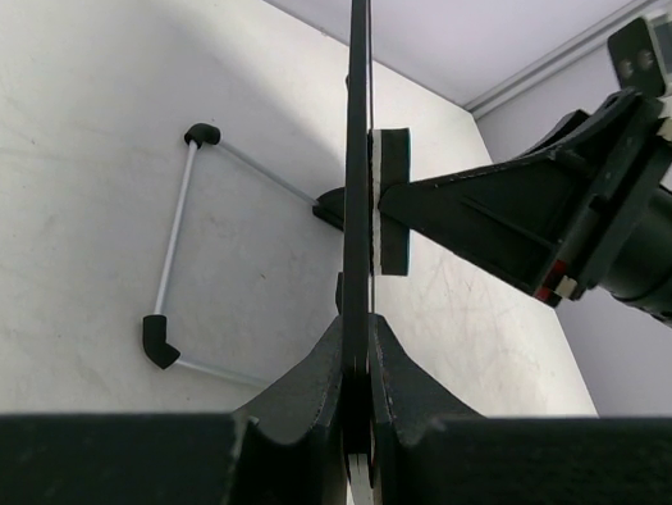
> the depth at point (181, 395), in m?
0.242 m
> I want the depth gap: how far behind point (37, 122) is point (507, 295), in m?
0.388 m
> If I'm looking through this camera, how far away is point (380, 353), in m?
0.109 m
> Can you tell how much farther the camera is from point (475, 66) than from point (496, 346), in m?
0.220 m
> What's the distance from my viewpoint to point (576, 105), in m?
0.794 m
